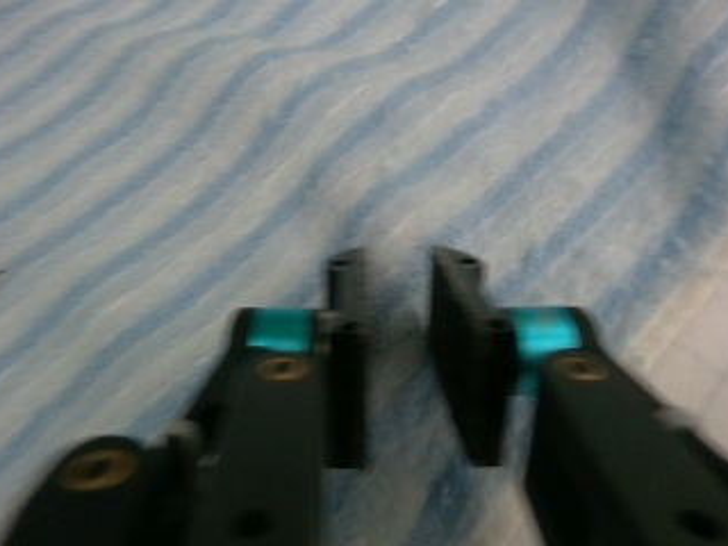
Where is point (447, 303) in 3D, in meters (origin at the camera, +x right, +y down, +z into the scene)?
(0.014, 0.005, 0.085)

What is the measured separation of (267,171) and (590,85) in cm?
9.5

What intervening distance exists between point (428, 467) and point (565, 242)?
0.063m

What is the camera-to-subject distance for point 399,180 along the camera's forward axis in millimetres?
130

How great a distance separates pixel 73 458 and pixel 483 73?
5.49 inches

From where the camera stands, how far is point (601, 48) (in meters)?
0.149

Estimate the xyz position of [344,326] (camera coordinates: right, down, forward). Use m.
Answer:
(-0.003, 0.008, 0.076)

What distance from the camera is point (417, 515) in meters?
0.096

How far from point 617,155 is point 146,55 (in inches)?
5.63

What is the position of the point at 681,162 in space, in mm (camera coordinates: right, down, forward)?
(82, -29, 130)

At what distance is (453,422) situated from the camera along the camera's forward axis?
0.266 feet

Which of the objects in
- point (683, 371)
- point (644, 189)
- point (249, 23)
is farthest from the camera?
point (249, 23)

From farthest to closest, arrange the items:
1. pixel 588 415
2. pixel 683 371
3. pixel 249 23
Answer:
pixel 249 23
pixel 683 371
pixel 588 415

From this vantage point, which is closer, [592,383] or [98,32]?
[592,383]

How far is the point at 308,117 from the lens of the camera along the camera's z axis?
141mm

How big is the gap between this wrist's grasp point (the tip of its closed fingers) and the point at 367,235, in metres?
0.019

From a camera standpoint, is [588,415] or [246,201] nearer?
[588,415]

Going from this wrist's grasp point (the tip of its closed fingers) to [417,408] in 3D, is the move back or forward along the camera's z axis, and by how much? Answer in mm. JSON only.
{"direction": "back", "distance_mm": 21}

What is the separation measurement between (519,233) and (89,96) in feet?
0.434

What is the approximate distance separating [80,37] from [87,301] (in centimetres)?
9.9

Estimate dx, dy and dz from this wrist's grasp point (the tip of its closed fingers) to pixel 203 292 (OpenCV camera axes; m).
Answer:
(-0.044, -0.002, 0.005)

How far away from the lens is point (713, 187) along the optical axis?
0.415ft

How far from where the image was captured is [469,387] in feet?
0.245

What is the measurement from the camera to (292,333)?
7.8 centimetres

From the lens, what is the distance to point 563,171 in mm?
130

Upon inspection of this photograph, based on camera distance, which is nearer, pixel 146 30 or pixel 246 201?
pixel 246 201

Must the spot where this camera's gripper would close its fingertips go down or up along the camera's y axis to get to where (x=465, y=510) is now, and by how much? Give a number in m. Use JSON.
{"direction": "down", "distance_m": 0.037}
